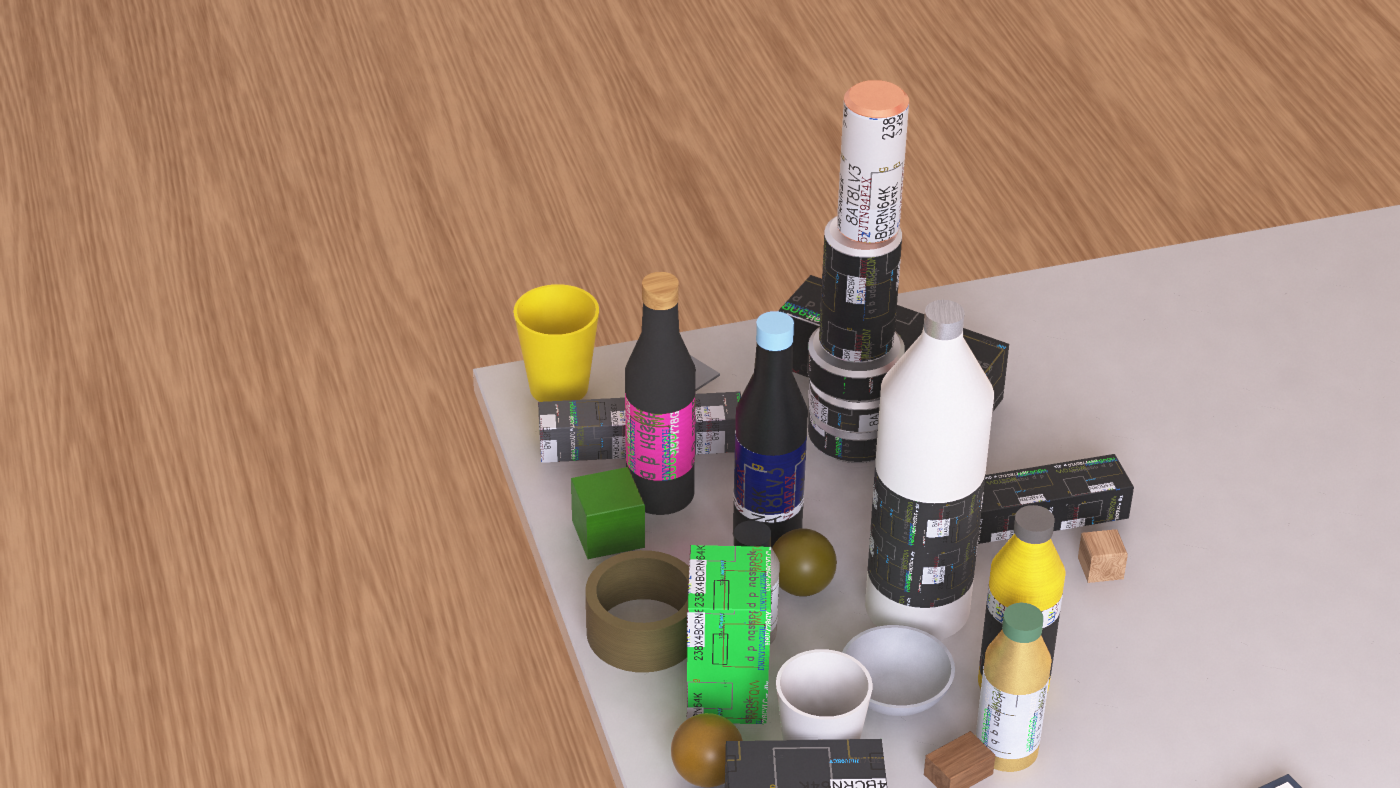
distance from camera to the block @ <960, 763> ... 6.3 feet.
point <108, 659> or the bottle @ <771, 434> in front ... The bottle @ <771, 434>.
distance camera to the can @ <872, 161> ... 6.7 feet.
straight-line distance the block @ <960, 763> to the bottle @ <771, 434> ... 1.0 feet.
point <1003, 386> camera range ... 7.5 feet.
the cup @ <823, 696> camera depth ... 6.3 feet.
point <799, 525> depth from viewpoint ... 7.0 feet.
depth at point <244, 82> ... 14.5 feet.
